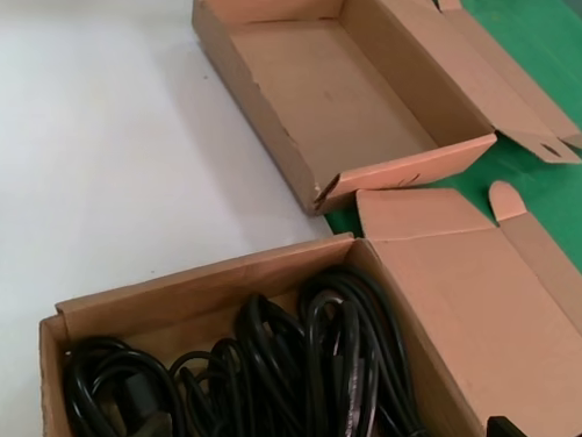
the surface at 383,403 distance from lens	252 mm.
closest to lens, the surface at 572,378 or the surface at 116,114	The surface at 572,378.
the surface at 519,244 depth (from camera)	389 mm.
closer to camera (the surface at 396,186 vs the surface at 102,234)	The surface at 102,234.
